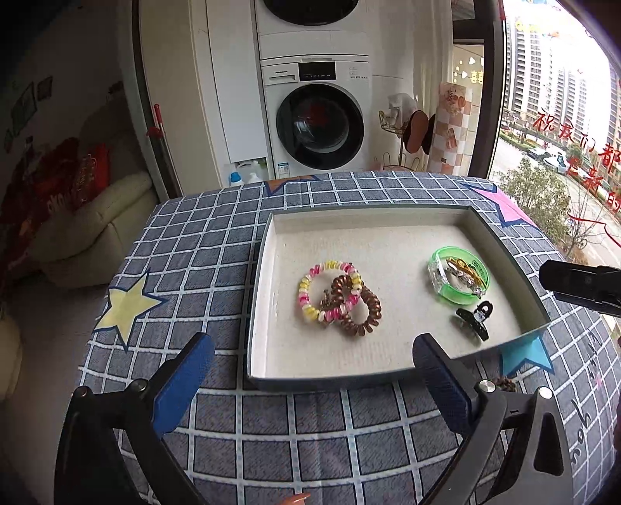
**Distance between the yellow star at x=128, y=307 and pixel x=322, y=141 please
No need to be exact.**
49 inches

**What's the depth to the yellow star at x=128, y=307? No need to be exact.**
10 inches

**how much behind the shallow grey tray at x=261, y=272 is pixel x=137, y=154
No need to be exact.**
29 inches

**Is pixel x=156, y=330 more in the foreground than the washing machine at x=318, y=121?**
yes

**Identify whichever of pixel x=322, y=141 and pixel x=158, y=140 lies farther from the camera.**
pixel x=322, y=141

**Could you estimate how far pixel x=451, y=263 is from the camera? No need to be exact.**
9 inches

